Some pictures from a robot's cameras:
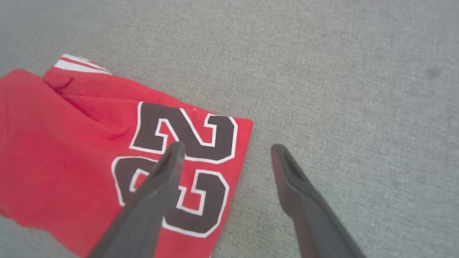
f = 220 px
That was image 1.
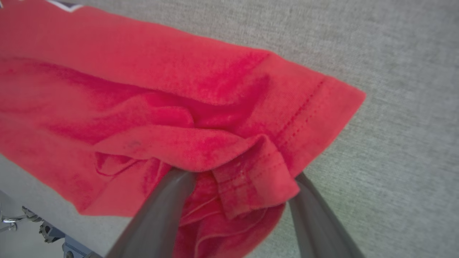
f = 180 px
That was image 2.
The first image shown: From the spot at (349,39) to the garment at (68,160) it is 257 mm.
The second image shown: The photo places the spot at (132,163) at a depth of 102 mm.
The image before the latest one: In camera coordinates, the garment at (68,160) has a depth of 160 mm.
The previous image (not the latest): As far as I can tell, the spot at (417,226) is 152 mm from the camera.
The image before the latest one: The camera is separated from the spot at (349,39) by 202 mm.
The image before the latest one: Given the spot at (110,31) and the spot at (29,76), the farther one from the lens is the spot at (110,31).
